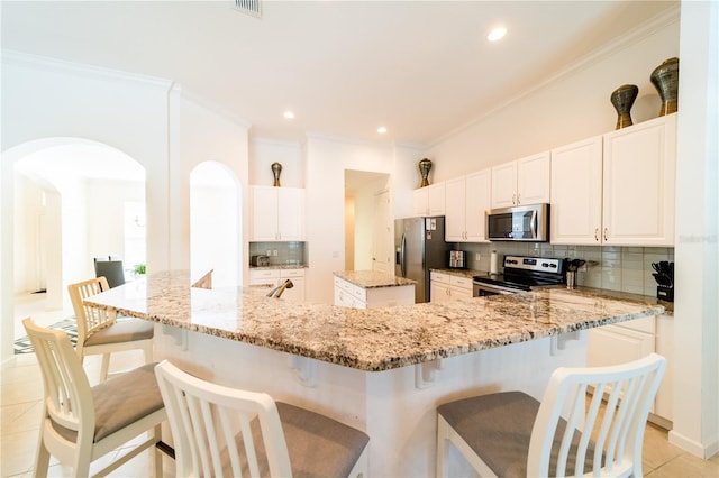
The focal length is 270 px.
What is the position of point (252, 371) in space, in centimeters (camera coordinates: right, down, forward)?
(-45, 55, 111)

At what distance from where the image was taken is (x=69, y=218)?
17.6ft

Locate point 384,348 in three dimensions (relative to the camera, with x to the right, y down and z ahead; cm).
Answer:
(7, 31, 75)

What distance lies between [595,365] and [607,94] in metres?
2.36

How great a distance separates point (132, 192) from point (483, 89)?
7.72m

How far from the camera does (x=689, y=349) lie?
1654 millimetres

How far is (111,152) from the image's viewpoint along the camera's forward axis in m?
4.30

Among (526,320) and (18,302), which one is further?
(18,302)

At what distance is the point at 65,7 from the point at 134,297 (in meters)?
2.30

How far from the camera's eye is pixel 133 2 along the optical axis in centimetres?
191

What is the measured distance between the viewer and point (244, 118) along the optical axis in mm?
3758

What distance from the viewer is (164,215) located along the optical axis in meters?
2.90

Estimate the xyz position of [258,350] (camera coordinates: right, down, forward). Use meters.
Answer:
(-0.41, 0.46, 1.09)

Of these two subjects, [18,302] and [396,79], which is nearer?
[396,79]

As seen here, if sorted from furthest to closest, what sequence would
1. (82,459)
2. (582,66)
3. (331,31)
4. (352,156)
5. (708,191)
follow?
(352,156) → (582,66) → (331,31) → (708,191) → (82,459)

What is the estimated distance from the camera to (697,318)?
5.32 feet

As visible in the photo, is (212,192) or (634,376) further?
(212,192)

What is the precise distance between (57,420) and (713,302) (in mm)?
3452

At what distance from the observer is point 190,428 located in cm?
71

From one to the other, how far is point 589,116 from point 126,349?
14.4ft

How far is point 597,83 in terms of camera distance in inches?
97.9

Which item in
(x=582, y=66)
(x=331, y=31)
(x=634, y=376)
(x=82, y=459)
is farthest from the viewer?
(x=582, y=66)

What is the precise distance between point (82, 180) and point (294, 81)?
6143 millimetres
